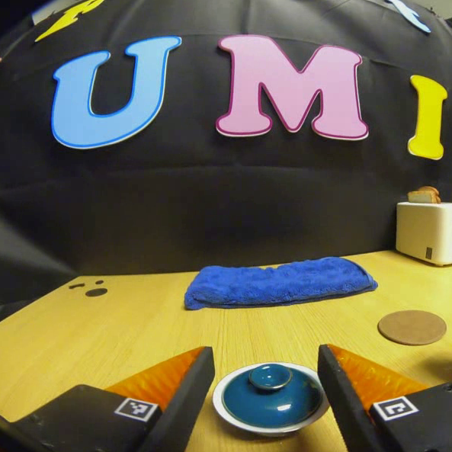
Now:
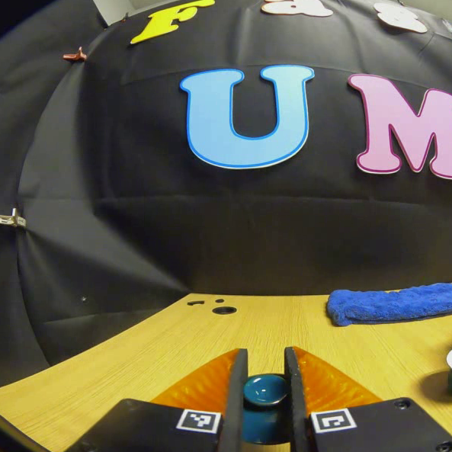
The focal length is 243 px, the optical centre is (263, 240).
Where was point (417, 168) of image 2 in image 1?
[293, 127]
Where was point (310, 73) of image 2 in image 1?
[177, 42]
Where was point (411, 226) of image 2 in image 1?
[289, 193]
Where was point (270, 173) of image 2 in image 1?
[125, 148]
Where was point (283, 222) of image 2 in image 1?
[140, 198]
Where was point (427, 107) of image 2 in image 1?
[314, 64]
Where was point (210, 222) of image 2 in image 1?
[77, 206]
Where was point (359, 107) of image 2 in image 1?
[226, 69]
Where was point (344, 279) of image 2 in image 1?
[223, 254]
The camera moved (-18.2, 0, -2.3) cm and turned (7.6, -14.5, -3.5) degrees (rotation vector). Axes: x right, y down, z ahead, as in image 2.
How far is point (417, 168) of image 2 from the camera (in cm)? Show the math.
Match in image 1: (293, 127)
Lens distortion: too large to triangulate
Depth by eye ≈ 51.0 cm
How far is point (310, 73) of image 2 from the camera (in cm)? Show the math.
Match in image 1: (177, 42)
Lens distortion: too large to triangulate
Depth by eye ≈ 47.4 cm
